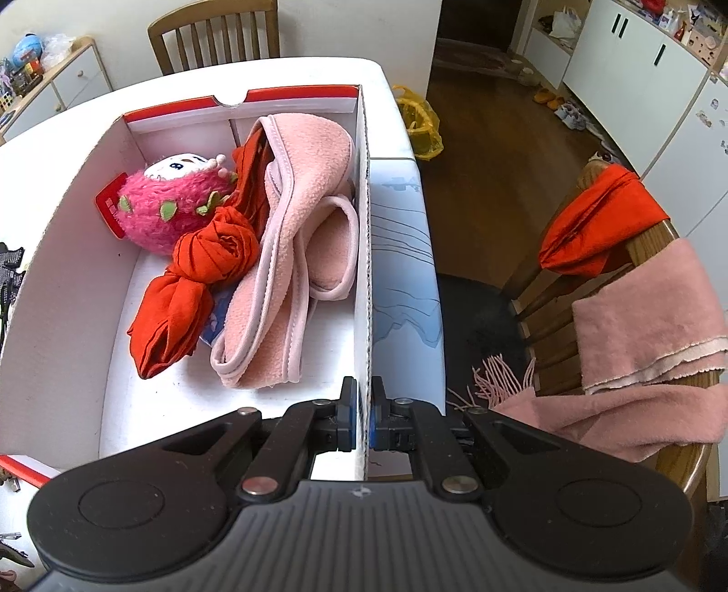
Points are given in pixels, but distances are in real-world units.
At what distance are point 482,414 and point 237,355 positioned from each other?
0.142 m

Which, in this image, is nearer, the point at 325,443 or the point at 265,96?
the point at 325,443

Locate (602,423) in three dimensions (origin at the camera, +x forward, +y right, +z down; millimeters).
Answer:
(274, 257, 134)

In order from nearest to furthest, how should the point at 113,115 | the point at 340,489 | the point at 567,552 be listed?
the point at 567,552
the point at 340,489
the point at 113,115

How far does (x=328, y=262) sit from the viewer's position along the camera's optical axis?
223 millimetres

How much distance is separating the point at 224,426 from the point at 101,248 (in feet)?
0.701

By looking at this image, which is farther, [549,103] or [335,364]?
[549,103]

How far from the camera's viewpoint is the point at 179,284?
0.602 feet

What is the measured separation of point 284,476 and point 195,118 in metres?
0.274

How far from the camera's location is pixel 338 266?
222mm

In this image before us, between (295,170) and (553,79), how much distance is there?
2.748 meters

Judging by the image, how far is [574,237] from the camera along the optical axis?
372 mm

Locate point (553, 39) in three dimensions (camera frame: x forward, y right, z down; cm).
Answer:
(169.7, 148.3, -201.1)

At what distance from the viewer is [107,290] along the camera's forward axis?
209mm

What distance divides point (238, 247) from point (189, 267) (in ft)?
0.109

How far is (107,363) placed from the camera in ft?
0.683

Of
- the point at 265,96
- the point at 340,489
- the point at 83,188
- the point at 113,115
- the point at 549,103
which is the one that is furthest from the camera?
the point at 549,103

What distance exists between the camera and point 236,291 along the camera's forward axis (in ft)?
0.668

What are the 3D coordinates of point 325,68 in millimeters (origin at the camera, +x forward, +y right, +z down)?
(415, -56, -344)

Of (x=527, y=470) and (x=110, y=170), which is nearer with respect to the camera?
(x=527, y=470)

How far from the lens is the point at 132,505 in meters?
0.041

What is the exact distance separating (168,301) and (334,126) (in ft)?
0.523

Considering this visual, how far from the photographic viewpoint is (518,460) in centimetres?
6.0
